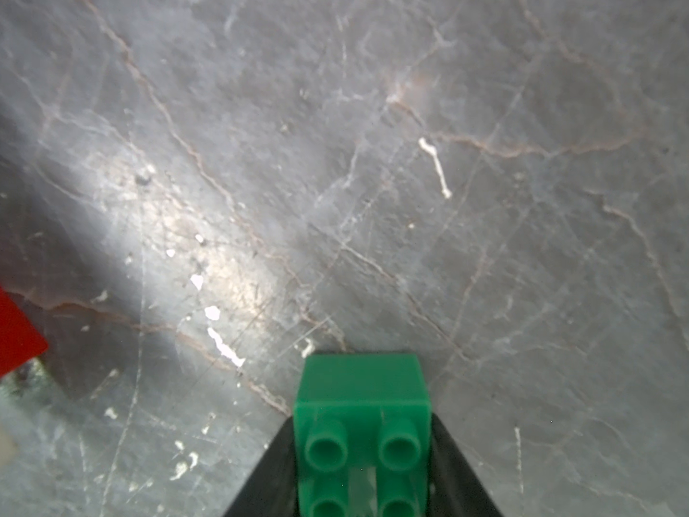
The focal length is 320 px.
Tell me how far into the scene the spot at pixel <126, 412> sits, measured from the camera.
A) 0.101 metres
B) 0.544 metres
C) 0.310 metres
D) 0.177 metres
A
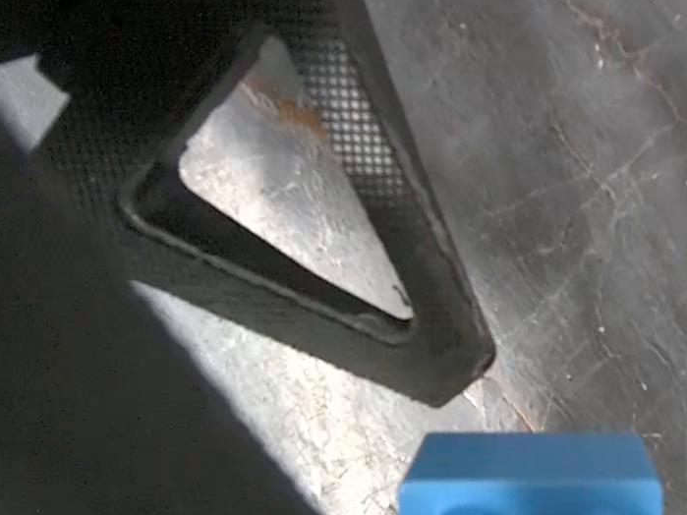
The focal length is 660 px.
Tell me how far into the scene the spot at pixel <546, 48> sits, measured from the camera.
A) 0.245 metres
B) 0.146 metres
B
